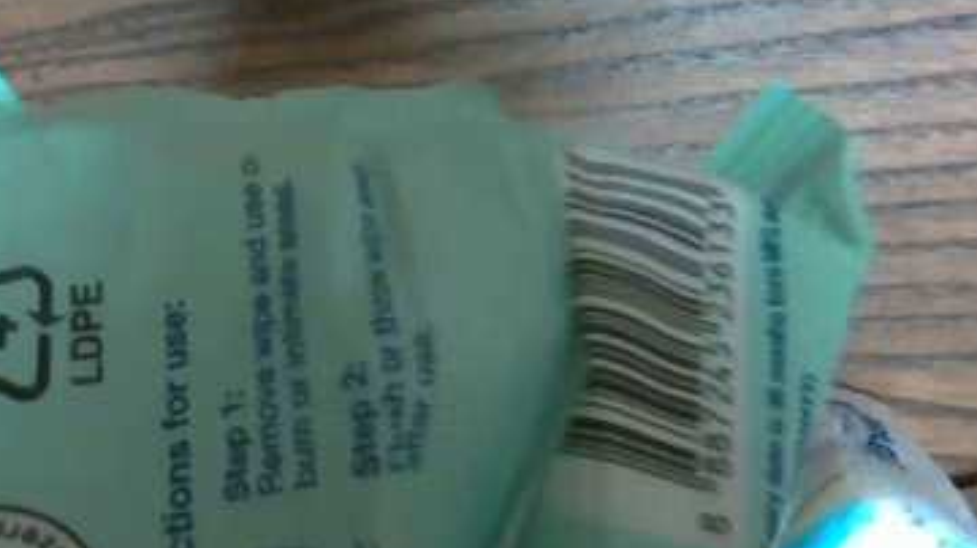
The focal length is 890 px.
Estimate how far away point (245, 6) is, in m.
0.152
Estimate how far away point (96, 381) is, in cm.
6.1
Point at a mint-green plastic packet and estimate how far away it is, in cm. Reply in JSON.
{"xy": [715, 259], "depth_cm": 7.1}
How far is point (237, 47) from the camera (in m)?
0.155
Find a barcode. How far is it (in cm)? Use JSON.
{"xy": [649, 218], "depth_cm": 7.2}
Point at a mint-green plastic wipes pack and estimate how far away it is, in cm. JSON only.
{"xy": [329, 351], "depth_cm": 6.3}
